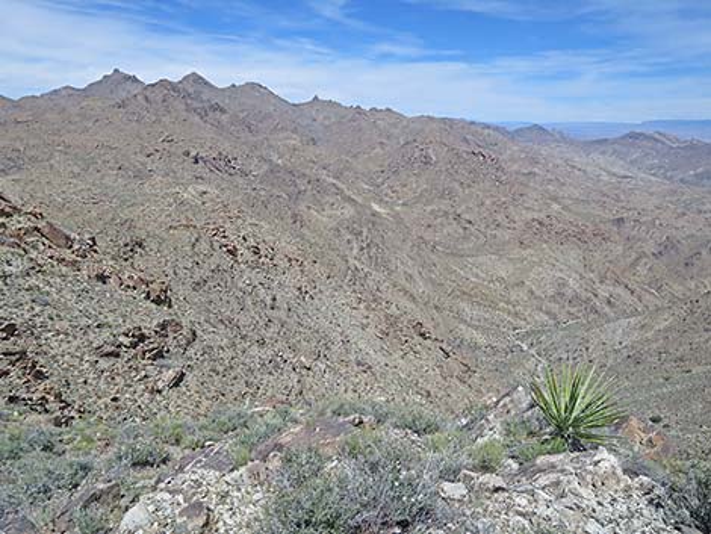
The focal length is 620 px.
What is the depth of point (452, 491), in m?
6.596
